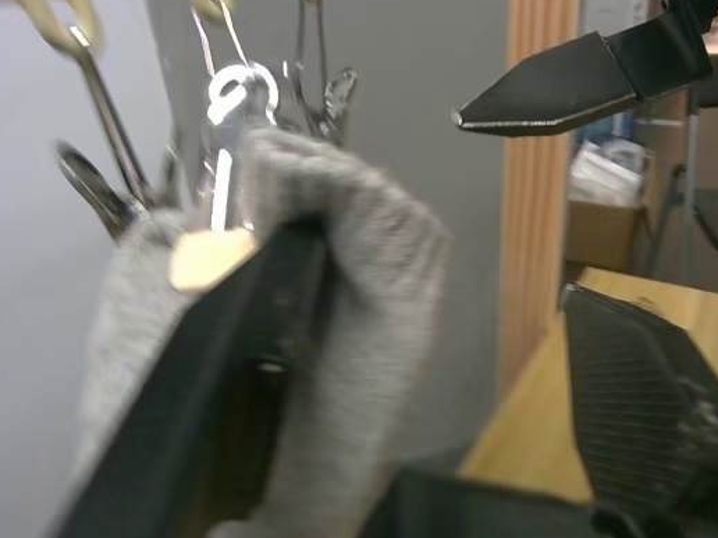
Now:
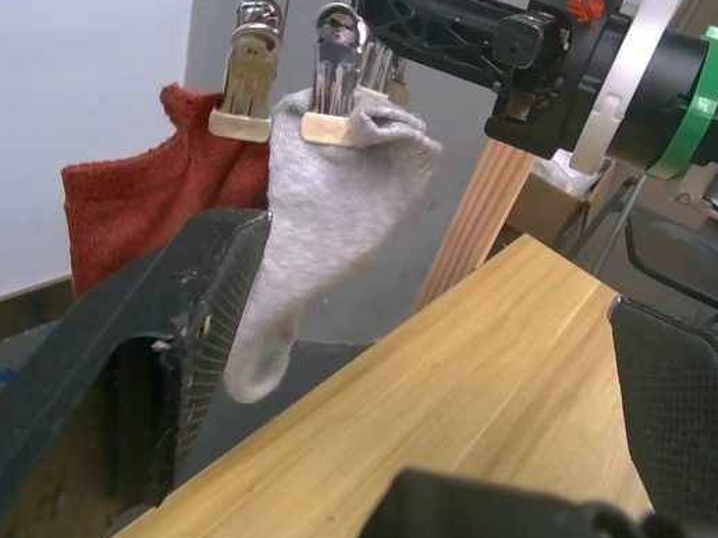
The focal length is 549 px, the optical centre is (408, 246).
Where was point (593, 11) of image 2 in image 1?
moved
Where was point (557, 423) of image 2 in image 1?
out of view
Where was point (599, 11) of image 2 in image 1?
moved
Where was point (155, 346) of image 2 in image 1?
on the gripper
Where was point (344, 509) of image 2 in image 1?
out of view
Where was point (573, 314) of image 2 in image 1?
hidden
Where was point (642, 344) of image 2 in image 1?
on the gripper
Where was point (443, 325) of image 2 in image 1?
[534, 412]
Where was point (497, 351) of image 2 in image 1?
hidden
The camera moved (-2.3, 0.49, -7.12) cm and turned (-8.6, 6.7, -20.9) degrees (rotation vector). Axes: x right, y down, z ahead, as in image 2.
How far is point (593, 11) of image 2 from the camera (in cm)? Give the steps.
In image 1: it moved, so can't triangulate
Depth by eye ≈ 17.3 cm
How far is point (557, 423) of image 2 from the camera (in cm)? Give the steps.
In image 1: out of view, so can't triangulate
Depth by eye ≈ 39.3 cm
